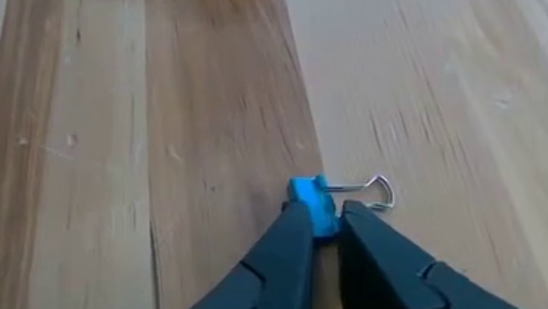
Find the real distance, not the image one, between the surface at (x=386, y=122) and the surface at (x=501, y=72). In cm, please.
3.9 centimeters
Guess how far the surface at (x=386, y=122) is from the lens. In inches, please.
5.1 inches
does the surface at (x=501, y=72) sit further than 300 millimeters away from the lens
nope
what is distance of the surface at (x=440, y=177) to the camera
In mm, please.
122 millimeters
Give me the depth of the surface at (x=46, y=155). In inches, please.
5.0 inches
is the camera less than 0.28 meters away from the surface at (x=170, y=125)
yep
